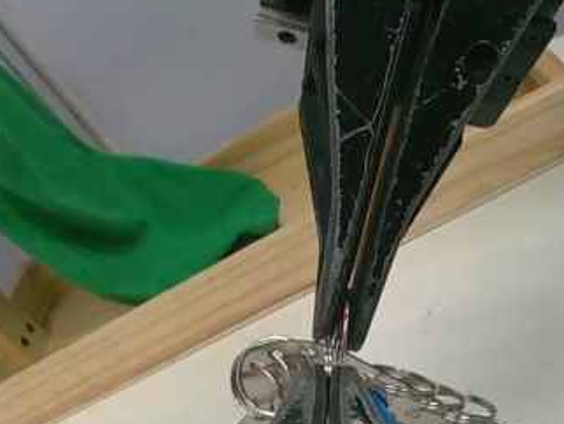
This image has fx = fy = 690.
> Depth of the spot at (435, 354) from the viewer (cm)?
39.6 cm
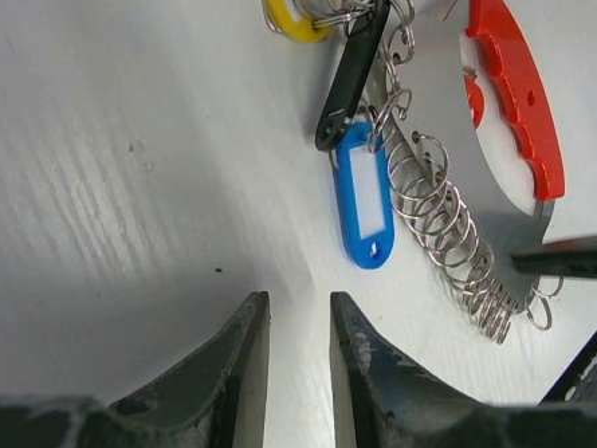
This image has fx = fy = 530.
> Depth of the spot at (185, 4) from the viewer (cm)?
13.2 cm
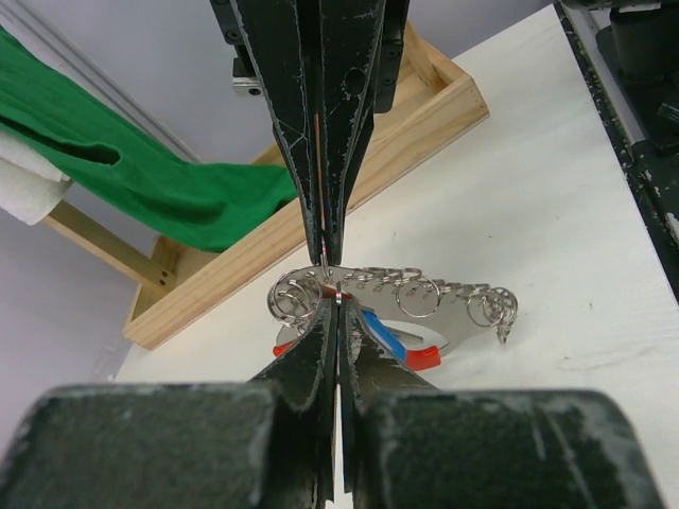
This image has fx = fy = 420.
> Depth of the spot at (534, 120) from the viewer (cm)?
41.0 cm
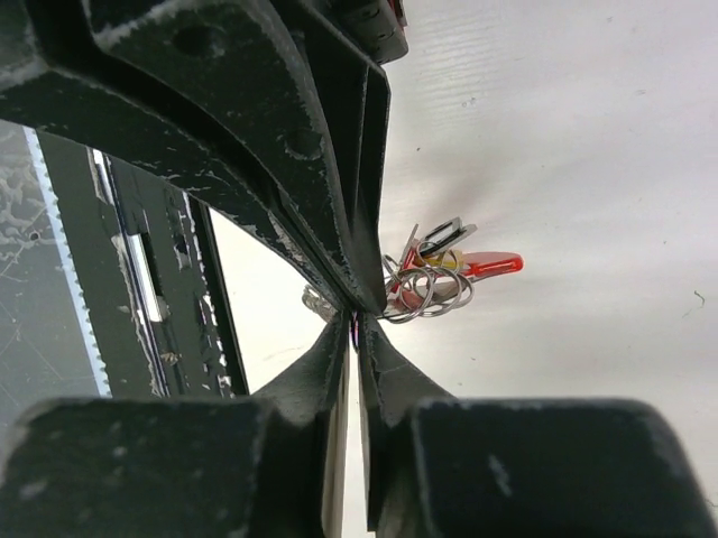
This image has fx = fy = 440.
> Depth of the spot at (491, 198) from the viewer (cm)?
26.9 cm
